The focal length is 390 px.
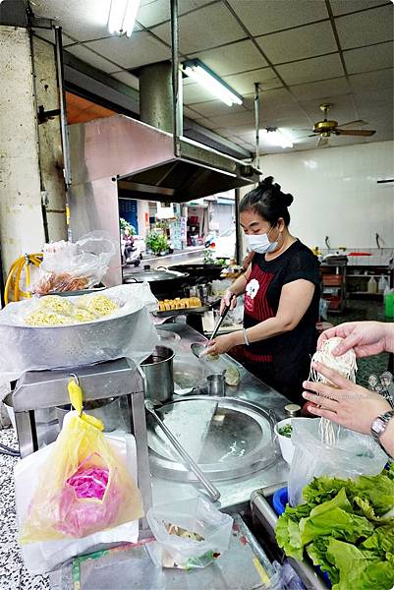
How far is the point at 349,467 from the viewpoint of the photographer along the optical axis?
3.11 ft

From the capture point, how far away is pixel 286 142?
8.09m

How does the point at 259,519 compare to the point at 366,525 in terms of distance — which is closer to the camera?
the point at 366,525

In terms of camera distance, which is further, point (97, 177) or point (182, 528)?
point (97, 177)

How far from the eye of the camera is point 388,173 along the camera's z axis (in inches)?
339

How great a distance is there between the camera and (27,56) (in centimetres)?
288

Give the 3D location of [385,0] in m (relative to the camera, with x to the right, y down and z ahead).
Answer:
(1.45, -2.27, 2.97)

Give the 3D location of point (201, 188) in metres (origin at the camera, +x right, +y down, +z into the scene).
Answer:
(0.05, -1.19, 4.30)

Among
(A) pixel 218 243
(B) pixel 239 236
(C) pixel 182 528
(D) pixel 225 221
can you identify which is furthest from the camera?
(D) pixel 225 221

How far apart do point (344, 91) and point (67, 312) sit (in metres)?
5.47

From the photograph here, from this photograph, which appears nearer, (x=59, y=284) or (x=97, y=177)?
(x=59, y=284)

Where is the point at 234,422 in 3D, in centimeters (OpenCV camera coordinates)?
(14, 47, 143)

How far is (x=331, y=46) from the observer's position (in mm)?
3773

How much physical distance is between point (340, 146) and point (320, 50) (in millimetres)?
5471

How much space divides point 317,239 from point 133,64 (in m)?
6.59

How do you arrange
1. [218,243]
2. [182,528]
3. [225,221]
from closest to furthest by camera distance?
[182,528] → [218,243] → [225,221]

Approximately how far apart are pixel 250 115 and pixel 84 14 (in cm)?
365

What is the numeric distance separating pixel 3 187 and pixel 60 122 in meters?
0.65

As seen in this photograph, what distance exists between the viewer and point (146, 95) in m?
4.04

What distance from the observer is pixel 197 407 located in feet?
5.01

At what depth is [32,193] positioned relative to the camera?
118 inches

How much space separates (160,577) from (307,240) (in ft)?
30.5

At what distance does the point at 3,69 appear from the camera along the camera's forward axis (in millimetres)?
2834
